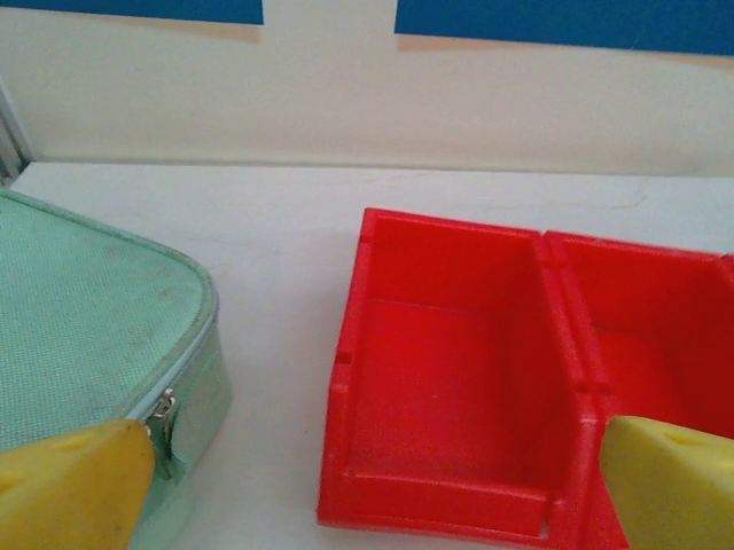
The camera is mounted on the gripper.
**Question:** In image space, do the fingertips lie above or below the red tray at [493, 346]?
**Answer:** Below.

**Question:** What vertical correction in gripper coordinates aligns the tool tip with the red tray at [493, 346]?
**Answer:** Down 0.114 m.

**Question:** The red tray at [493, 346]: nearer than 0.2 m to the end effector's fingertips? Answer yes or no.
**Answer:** No.

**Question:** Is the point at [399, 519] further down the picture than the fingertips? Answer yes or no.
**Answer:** Yes.

